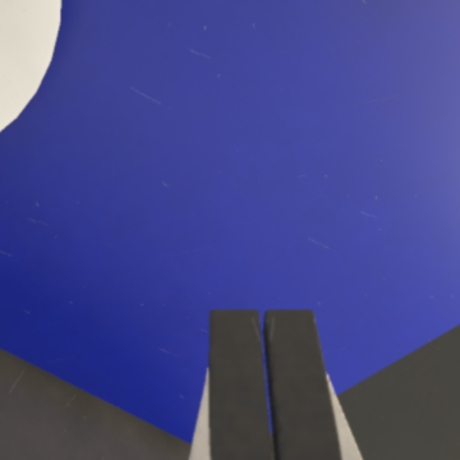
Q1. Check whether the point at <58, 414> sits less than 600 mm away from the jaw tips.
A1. Yes

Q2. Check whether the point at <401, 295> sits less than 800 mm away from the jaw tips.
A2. Yes

